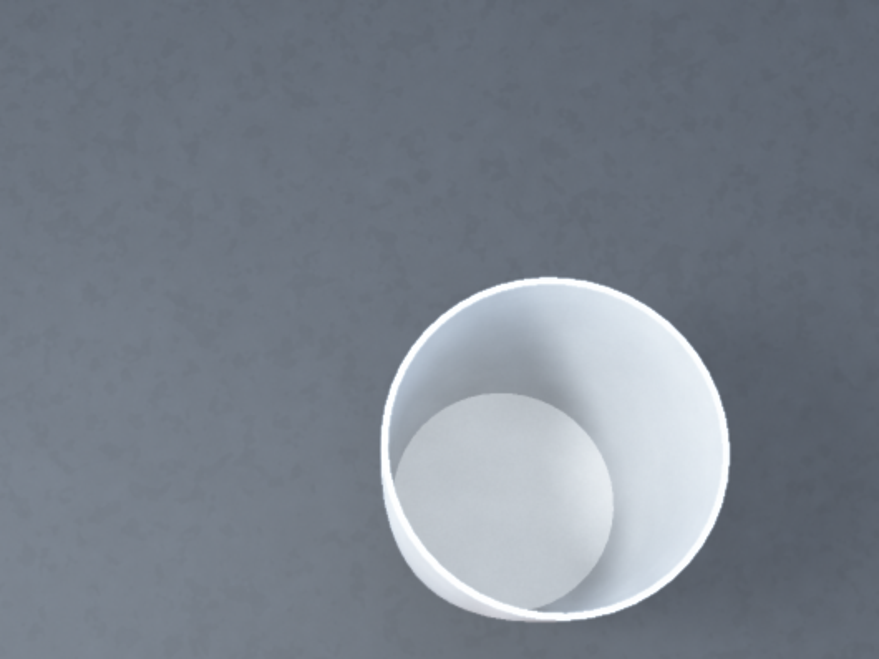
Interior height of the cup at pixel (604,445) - 4.2 inches
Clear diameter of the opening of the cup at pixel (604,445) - 2.9 inches
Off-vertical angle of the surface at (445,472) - 90 deg
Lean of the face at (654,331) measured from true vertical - 1 deg
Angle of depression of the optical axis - 75 deg
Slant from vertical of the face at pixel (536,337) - 2 deg
